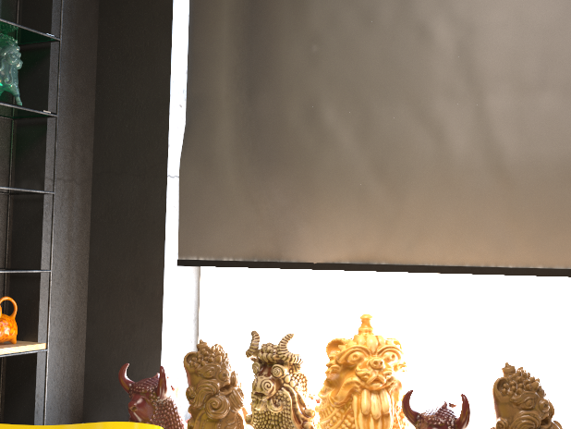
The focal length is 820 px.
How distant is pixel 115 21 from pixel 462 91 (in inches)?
69.4

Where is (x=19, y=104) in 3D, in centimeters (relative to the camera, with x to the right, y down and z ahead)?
(-112, -46, 354)

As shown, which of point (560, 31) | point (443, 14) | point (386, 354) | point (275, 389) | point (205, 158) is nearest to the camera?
point (386, 354)

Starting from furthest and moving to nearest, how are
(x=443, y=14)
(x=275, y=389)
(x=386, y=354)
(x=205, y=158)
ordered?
(x=205, y=158), (x=443, y=14), (x=275, y=389), (x=386, y=354)

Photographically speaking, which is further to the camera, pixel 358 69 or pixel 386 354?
pixel 358 69

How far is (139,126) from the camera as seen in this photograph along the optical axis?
150 inches

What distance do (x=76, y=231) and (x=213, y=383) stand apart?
139 cm

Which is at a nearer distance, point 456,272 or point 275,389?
point 275,389

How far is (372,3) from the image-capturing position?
328 centimetres

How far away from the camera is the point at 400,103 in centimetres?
321

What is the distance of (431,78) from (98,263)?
1791 millimetres

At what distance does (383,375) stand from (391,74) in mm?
1310

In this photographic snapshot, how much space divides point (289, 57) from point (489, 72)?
0.86 meters

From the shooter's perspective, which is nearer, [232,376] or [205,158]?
[232,376]

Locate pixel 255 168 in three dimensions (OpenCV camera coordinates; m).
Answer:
(-0.13, -0.20, 3.52)

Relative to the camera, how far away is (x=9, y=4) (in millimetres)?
3746

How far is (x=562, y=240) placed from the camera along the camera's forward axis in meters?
2.88

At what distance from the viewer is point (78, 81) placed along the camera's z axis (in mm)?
3862

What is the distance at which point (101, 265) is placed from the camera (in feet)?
12.8

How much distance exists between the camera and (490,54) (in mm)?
3044

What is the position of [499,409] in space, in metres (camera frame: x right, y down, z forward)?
(0.61, 0.56, 2.31)

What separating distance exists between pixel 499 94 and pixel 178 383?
194cm

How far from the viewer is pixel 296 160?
133 inches
